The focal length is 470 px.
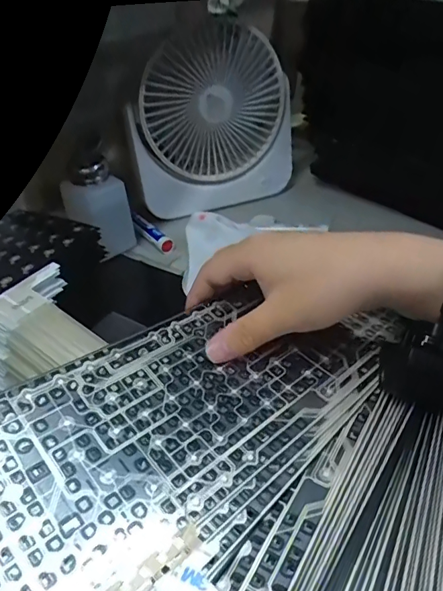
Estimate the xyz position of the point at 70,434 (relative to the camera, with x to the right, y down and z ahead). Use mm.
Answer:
(-81, 74, 248)

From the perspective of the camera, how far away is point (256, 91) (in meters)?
0.52

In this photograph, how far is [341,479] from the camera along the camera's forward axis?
9.65 inches

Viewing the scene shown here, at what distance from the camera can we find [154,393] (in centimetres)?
27.7

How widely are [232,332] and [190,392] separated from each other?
46mm

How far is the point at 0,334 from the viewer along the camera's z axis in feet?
0.99

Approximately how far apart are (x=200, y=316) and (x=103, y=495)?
0.457ft

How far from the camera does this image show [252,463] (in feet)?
0.82

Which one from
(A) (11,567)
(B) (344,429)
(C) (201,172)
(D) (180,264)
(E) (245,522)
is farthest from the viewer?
(C) (201,172)

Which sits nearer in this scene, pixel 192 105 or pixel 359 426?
pixel 359 426

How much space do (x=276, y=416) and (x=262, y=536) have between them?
6.9 centimetres

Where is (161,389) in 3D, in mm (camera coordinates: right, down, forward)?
(-36, 56, 280)

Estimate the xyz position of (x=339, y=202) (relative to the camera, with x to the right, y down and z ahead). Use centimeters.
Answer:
(15.0, -11.9, 59.4)

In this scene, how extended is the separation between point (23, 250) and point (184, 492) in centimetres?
23.8

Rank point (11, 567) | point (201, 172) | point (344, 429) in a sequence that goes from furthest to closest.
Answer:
point (201, 172) > point (344, 429) > point (11, 567)

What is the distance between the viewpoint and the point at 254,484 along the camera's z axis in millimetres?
240

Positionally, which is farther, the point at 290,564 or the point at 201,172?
the point at 201,172

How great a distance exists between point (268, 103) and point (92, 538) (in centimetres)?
46.8

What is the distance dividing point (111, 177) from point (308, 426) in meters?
0.33

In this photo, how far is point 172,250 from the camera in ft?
1.66

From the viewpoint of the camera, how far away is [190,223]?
1.551 ft

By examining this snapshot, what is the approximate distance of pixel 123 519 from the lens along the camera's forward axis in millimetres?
221
